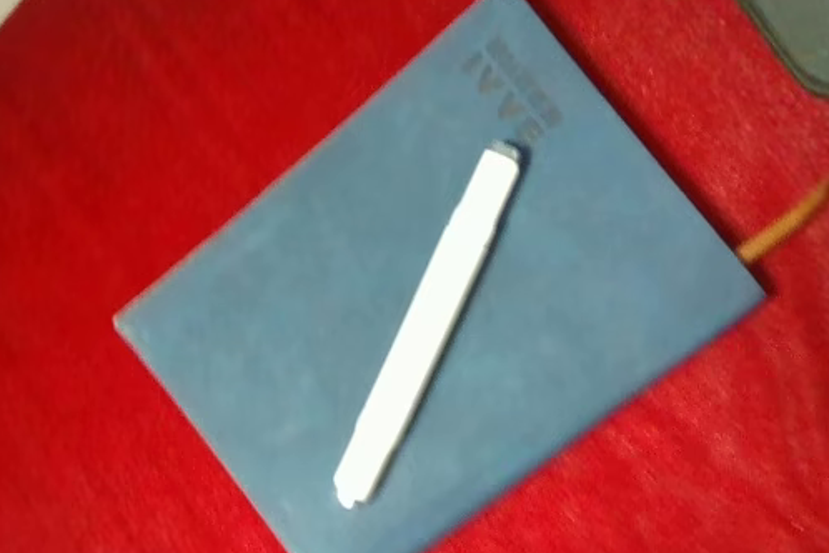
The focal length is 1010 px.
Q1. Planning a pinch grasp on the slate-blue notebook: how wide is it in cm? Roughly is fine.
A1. I'd say 21 cm.

